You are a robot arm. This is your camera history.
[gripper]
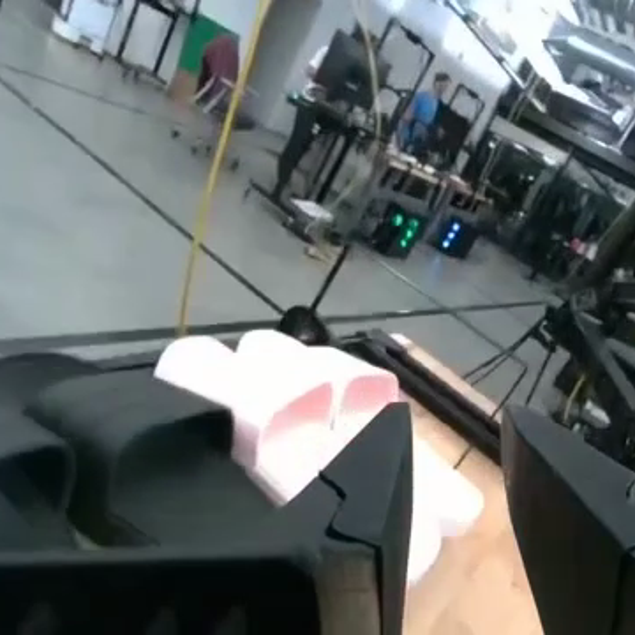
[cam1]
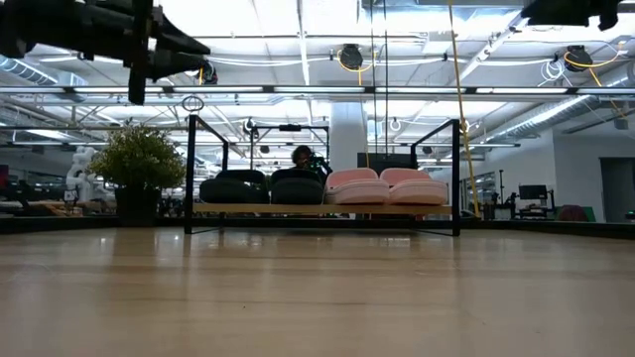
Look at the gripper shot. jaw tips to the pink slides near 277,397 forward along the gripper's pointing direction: 245 millimetres
